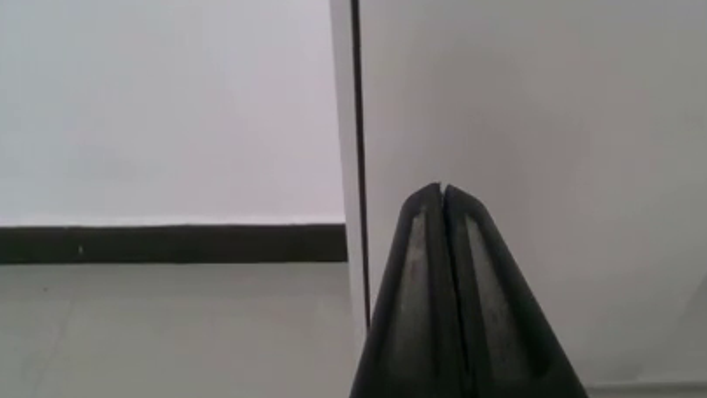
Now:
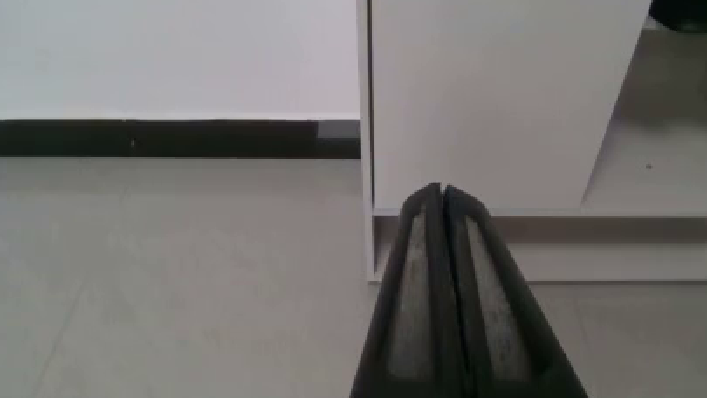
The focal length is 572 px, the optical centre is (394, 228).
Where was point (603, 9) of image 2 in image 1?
[701, 188]
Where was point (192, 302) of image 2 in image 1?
out of view
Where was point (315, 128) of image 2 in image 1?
[297, 232]
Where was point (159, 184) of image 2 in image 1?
[111, 302]
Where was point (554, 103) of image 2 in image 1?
[616, 289]
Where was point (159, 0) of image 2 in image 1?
[95, 98]
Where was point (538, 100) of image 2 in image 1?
[595, 286]
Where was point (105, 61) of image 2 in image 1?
[36, 164]
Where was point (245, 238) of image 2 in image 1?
[211, 381]
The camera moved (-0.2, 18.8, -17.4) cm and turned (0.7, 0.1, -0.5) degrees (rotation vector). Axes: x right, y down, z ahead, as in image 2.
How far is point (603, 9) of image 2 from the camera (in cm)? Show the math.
In image 1: (701, 188)
Lens distortion: small
Without the rotation = (701, 188) rotated by (-0.7, -0.1, 0.5) degrees = (700, 198)
Shift in y = 198 - 9 = 189 px
Pixels from centre = 198 - 228 = -30 px
Depth = (focal length * move down - pixels from centre * move ahead) / shift = (572 * 18.8 - (-30) * (-17.4)) / 189 = (10753.6 - 522) / 189 = 10231.6 / 189 = 54.1 cm
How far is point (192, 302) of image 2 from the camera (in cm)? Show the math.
In image 1: out of view, so can't triangulate
Depth ~ 82.2 cm
